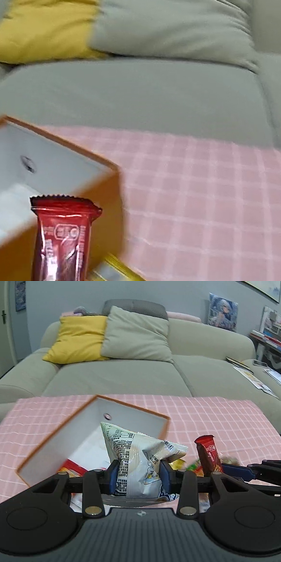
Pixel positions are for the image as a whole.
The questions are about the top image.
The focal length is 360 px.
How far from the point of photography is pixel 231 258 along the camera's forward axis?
0.38 m

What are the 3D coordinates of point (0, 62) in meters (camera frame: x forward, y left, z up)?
(1.024, 0.408, 0.247)

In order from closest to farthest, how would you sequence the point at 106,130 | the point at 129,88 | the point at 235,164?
1. the point at 235,164
2. the point at 106,130
3. the point at 129,88

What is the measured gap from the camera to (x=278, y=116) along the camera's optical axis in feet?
2.28

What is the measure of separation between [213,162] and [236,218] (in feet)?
0.42

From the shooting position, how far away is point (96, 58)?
0.96 meters

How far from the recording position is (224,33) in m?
0.92

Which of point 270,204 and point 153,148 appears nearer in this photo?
point 270,204

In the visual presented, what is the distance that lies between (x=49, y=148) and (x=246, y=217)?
254 millimetres

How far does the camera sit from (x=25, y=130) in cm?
43.4

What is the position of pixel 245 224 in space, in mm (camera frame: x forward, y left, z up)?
(425, -132, -96)

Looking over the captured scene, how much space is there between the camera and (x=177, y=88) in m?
0.79

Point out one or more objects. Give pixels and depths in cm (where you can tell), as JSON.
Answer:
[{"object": "red chocolate-biscuit stick pack", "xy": [59, 271], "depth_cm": 13.4}, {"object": "pink checked cloth", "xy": [278, 223], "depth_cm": 42.4}, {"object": "box", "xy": [99, 203]}, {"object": "yellow pack", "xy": [122, 278], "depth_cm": 33.6}]

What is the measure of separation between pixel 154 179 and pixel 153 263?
0.15 m

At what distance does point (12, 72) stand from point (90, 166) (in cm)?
73.8

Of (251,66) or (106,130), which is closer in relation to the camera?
(106,130)

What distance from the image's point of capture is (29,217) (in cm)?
43.9

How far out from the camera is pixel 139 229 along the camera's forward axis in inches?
16.48
